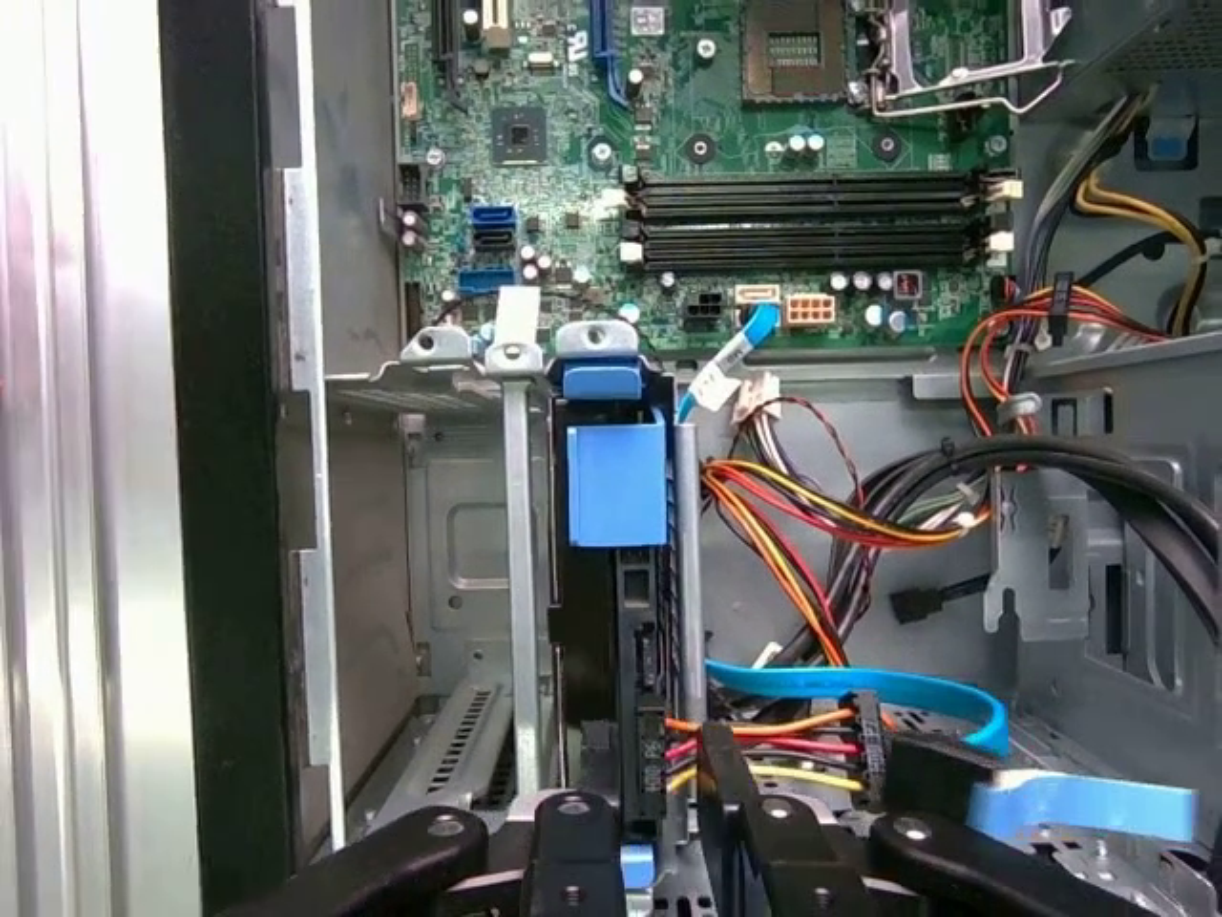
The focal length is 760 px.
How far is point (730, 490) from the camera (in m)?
0.281
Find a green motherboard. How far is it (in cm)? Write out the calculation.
Position in the image: (676, 148)
Edge pixels: (401, 177), (978, 177)
Size in pixels = 978 - 401 = 577 px
Actual size: about 22.6 cm
Distance from the camera = focal length * actual size / size in pixels = 760 * 22.6 / 577 = 29.8 cm
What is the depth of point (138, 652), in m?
0.325
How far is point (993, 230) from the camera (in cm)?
28.4
